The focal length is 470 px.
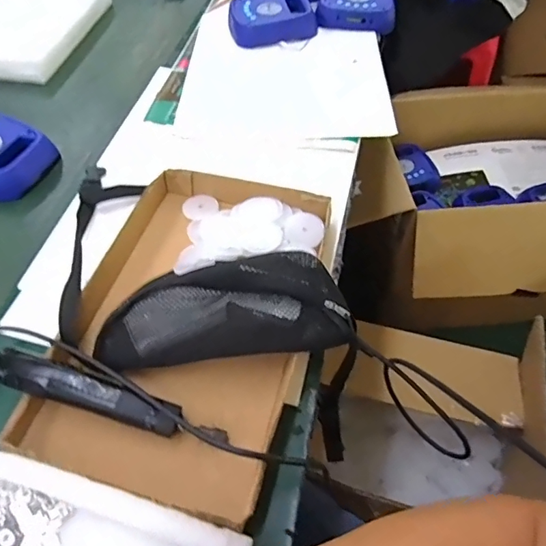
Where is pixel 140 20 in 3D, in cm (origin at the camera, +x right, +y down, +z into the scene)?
(-30.5, -57.7, 108.7)

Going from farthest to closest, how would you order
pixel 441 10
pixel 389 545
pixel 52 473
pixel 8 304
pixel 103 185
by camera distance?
1. pixel 441 10
2. pixel 103 185
3. pixel 8 304
4. pixel 52 473
5. pixel 389 545

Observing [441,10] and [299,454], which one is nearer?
[299,454]

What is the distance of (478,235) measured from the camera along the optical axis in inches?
41.40

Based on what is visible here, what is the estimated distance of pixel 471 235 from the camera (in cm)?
105.1

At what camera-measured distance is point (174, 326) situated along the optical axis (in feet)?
1.635

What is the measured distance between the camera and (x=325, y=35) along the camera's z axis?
964 mm

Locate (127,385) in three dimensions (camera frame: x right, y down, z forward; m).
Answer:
(-0.147, 0.113, 0.465)

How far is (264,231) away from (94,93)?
21.15 inches

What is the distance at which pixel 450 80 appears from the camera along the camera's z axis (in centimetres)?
155.5

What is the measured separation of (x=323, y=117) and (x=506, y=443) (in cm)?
75.0

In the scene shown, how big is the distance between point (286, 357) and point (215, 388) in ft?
0.277

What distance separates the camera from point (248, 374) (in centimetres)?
51.5

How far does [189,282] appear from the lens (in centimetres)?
49.0

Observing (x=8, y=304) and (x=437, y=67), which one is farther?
(x=437, y=67)

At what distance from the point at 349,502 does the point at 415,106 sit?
42.76 inches

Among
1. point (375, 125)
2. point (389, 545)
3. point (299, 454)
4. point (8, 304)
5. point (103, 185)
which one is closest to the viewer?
point (389, 545)

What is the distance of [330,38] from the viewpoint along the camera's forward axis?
0.955 meters

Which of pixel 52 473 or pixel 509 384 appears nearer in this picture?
pixel 52 473

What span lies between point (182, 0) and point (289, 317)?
100.4 centimetres

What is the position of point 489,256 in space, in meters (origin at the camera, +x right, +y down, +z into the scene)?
(0.466, -0.035, 1.055)

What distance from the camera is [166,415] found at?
45.5 cm

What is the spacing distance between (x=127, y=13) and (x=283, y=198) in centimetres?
75.6
